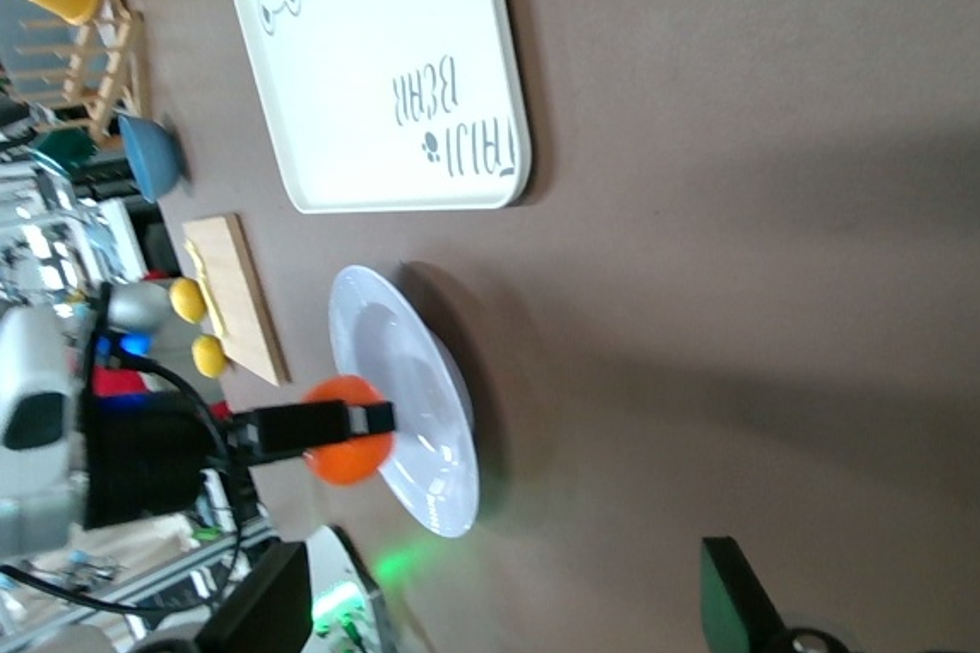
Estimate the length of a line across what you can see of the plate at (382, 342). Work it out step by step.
Actual size ≈ 20.5 cm
Edges: (356, 267), (464, 530)
Size in the image = √((464 − 356)² + (530 − 267)²) = 284 px
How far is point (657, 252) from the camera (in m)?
0.292
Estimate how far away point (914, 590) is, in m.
0.241
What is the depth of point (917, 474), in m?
0.227
